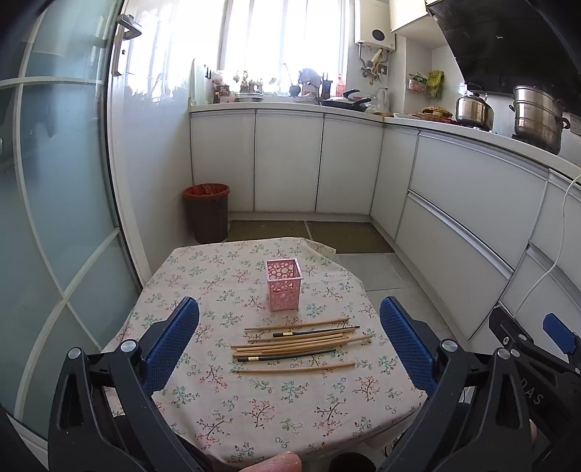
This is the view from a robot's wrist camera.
camera range to point [449, 110] - 44.8 inches
point [177, 166] depth from viewpoint - 41.2 inches
depth to point [263, 52] - 56.5 inches
point [304, 326] depth from viewpoint - 18.8 inches
point-to-point distance point [177, 166]–point [227, 380] - 42.2 inches
lens-to-point [227, 380] distance - 13.5 inches
